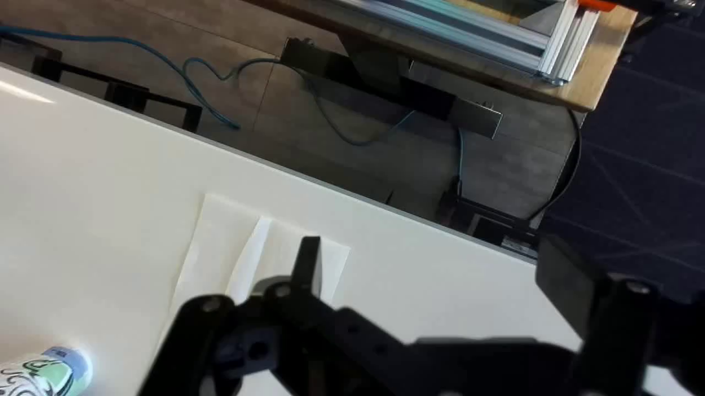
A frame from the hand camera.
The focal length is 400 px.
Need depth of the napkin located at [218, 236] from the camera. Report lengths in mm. 404
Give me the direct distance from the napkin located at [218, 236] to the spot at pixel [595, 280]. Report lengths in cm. 35.0
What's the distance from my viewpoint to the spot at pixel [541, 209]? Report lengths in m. 1.180
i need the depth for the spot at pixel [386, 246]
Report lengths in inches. 15.0
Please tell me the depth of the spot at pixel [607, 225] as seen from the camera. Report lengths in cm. 115.3
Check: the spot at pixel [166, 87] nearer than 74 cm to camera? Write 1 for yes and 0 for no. 0
